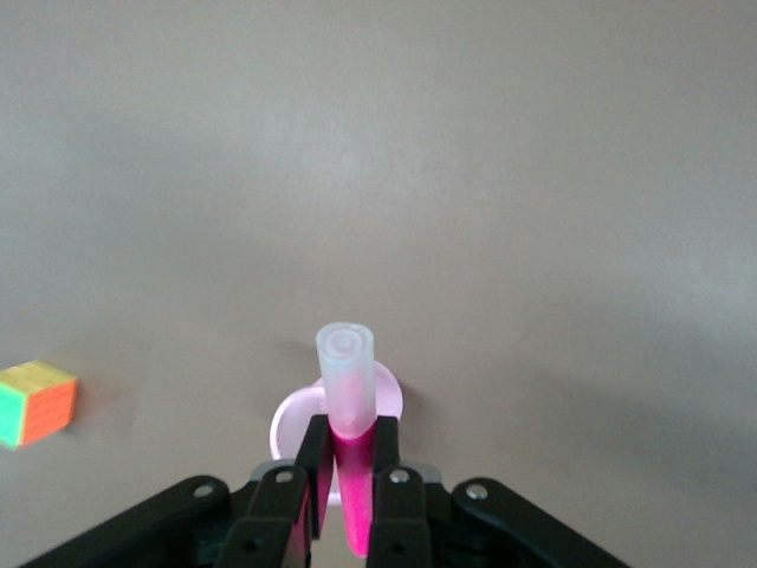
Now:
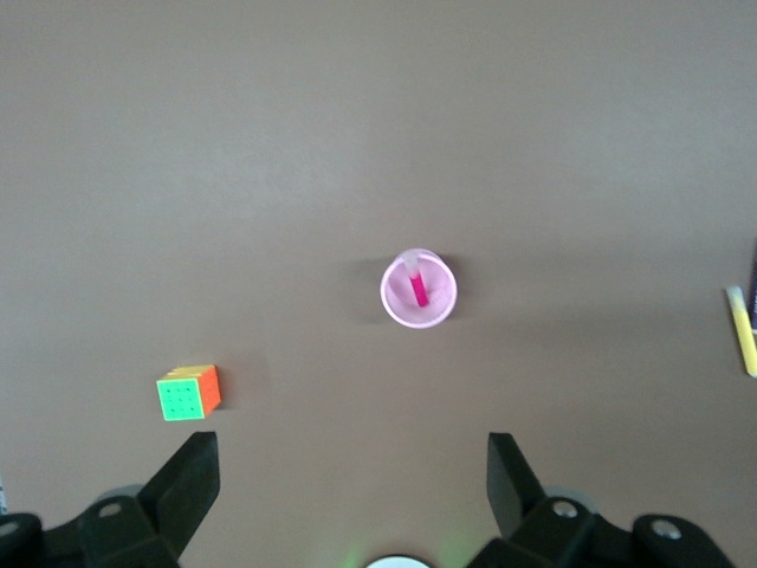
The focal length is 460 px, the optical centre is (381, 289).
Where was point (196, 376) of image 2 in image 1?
[32, 391]
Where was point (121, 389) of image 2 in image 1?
out of view
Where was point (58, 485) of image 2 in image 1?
out of view
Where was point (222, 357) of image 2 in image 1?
[91, 374]
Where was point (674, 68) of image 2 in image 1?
out of view
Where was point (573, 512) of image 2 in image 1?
on the gripper
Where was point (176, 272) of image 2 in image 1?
[73, 247]
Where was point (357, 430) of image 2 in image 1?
hidden
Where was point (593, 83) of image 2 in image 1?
[736, 239]
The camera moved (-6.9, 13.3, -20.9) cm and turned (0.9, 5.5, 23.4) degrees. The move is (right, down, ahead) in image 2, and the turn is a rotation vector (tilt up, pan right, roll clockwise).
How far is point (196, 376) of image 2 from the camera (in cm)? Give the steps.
Same point in image 1: (32, 391)
Lens distortion: small
Without the rotation = (32, 391) rotated by (-0.9, -5.5, -23.4) degrees = (35, 557)
Shift in y = 557 - 376 = 181 px
Pixels from centre = 557 - 289 = 268 px
Depth = (focal length * move down - pixels from centre * move ahead) / shift = (460 * 13.3 - 268 * (-20.9)) / 181 = (6118 - (-5601.2)) / 181 = 11719.2 / 181 = 64.7 cm
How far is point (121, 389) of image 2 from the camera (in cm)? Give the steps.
Same point in image 1: out of view, so can't triangulate
Depth ≈ 70.5 cm
